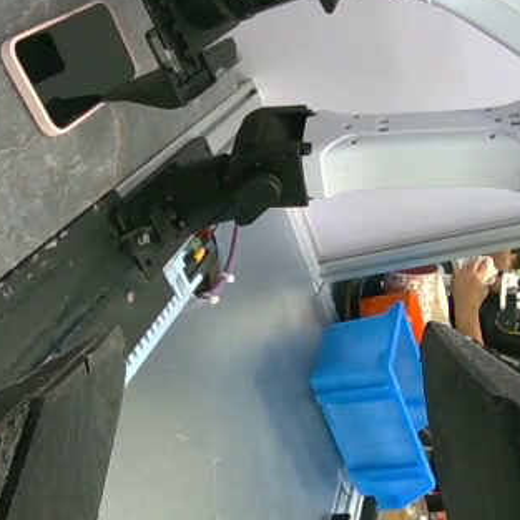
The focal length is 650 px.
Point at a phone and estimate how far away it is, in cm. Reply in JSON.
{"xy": [63, 63], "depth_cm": 50.4}
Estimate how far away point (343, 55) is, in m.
0.821
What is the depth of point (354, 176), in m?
0.539
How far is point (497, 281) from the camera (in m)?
1.458
